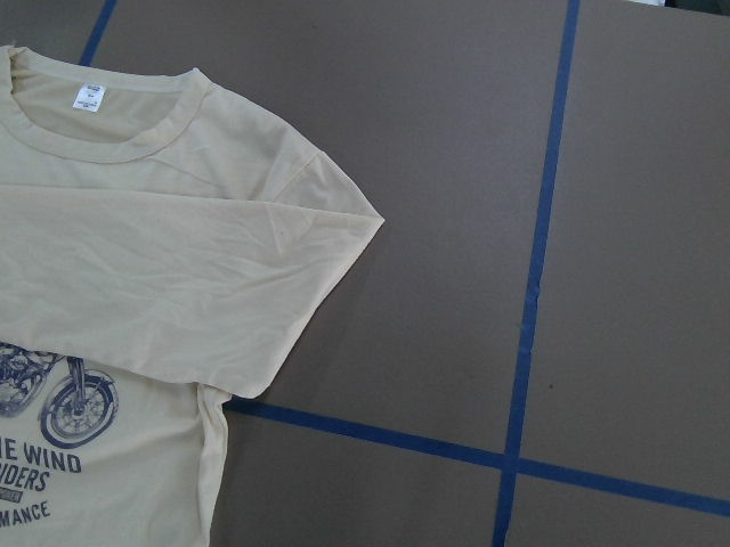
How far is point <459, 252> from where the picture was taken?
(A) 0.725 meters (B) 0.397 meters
B
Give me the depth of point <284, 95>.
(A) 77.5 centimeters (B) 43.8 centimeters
B
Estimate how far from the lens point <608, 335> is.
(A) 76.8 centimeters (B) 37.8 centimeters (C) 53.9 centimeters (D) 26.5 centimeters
B
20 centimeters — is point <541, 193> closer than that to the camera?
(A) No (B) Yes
A
